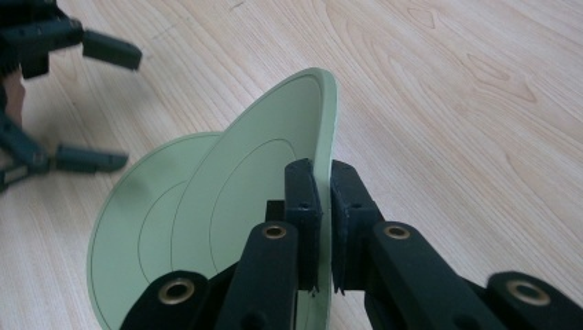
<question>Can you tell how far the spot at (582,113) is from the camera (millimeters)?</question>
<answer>211 mm</answer>
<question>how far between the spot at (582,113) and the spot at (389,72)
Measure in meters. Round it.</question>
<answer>0.14 m</answer>
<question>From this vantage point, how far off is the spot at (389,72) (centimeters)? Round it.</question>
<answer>24 cm</answer>
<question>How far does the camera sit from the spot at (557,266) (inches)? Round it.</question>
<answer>7 in</answer>
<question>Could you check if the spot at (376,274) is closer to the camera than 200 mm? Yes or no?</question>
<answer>yes</answer>
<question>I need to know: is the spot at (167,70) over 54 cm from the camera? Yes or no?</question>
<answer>no</answer>
